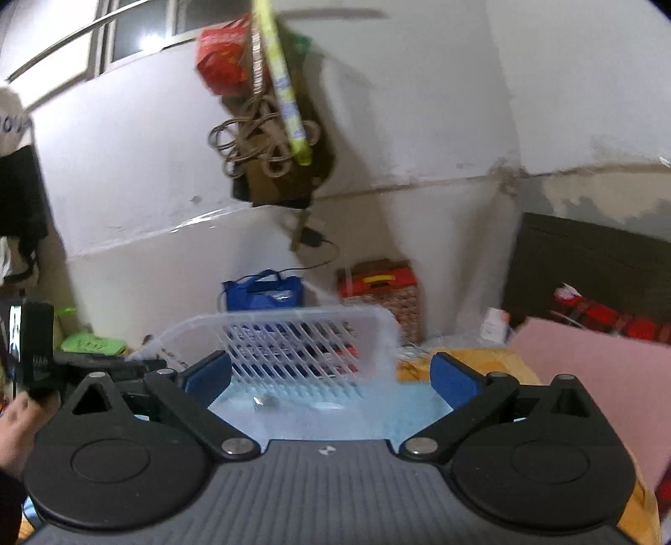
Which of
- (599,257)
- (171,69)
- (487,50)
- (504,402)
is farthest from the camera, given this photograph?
(487,50)

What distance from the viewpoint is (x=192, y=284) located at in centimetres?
97.2

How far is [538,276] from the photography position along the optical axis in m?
0.901

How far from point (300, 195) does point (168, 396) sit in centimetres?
73.2

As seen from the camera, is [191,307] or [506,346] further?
[191,307]

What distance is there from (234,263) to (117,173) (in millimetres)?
543

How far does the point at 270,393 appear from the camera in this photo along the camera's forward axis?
1.195ft

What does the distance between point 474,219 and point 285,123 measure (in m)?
0.745

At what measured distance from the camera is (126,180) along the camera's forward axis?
0.854m

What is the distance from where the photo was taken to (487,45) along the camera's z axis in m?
0.854

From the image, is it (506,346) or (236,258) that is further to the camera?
(236,258)

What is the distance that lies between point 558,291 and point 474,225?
39.6cm

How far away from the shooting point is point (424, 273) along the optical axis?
1.065 m

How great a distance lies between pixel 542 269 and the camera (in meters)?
0.885

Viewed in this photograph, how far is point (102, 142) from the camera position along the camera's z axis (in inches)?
31.56

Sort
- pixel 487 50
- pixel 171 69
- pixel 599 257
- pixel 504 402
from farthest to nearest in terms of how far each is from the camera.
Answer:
1. pixel 487 50
2. pixel 171 69
3. pixel 599 257
4. pixel 504 402

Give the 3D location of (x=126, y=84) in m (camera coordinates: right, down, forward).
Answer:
(-0.731, -0.703, 0.757)

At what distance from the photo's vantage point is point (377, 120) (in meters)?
0.914

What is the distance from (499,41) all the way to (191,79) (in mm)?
1168

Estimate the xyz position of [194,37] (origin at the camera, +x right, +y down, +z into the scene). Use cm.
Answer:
(-48.8, -86.1, 76.5)

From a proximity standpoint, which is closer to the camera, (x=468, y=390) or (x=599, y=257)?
(x=468, y=390)

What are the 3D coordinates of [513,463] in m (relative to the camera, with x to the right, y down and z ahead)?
(0.034, 0.035, 0.045)

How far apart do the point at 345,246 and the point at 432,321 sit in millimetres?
435
